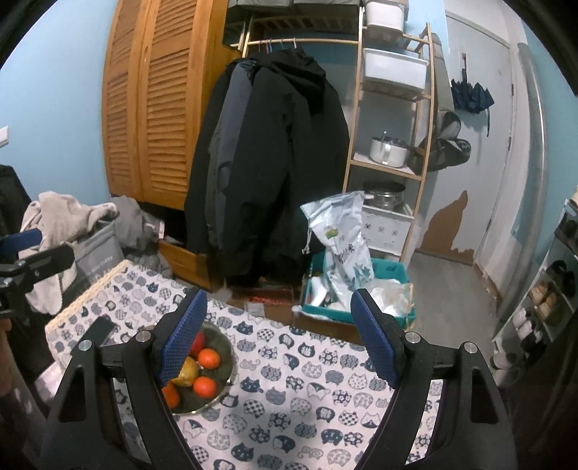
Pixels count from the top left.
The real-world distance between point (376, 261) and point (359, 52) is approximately 798 mm.
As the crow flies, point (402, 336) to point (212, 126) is 747 mm.
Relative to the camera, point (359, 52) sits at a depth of 583 mm.
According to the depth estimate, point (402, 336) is 72 mm from the camera.
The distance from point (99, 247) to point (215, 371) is 559 mm.
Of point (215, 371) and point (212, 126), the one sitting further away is point (212, 126).
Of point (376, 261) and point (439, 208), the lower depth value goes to point (376, 261).
